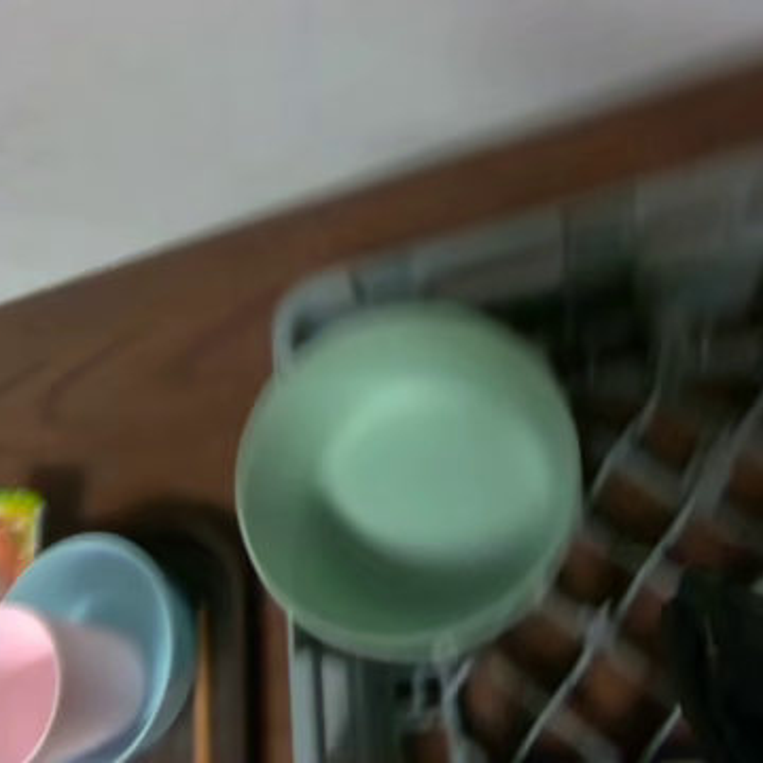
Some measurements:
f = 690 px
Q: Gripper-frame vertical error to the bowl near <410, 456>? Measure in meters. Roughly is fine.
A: 0.07 down
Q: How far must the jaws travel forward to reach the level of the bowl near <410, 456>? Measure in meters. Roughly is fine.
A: 0.17
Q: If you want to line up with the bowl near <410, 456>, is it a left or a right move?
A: right
